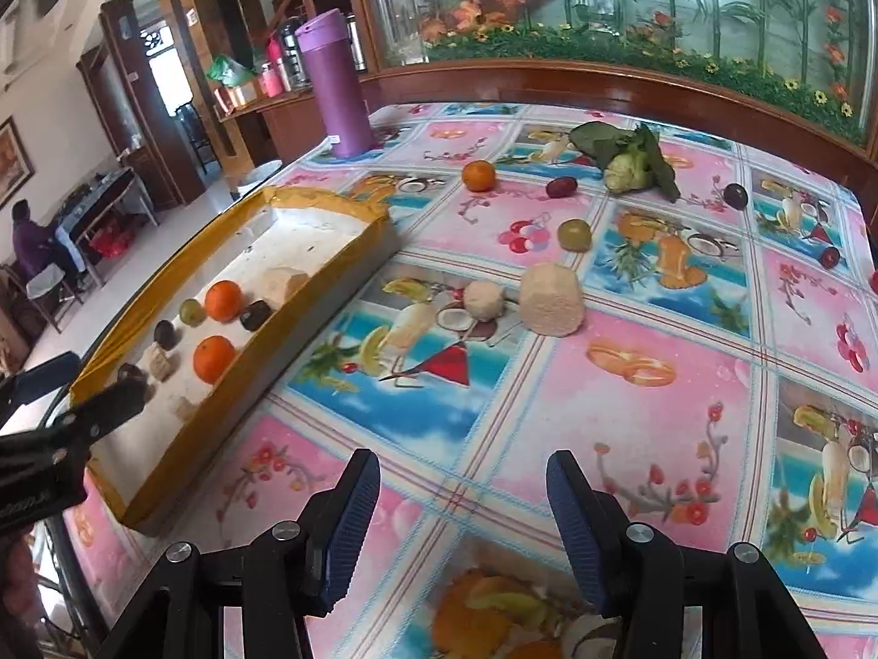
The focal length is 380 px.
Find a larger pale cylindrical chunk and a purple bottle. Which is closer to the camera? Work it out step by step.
Larger pale cylindrical chunk: pixel (552, 309), depth ≈ 20.6 cm
Purple bottle: pixel (325, 45), depth ≈ 33.7 cm
Compare the depths: 20.6 < 33.7
Closer: larger pale cylindrical chunk
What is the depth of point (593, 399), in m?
0.192
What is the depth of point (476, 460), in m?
0.181
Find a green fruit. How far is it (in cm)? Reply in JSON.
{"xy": [190, 312], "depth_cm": 27.4}
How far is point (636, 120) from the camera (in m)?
0.379
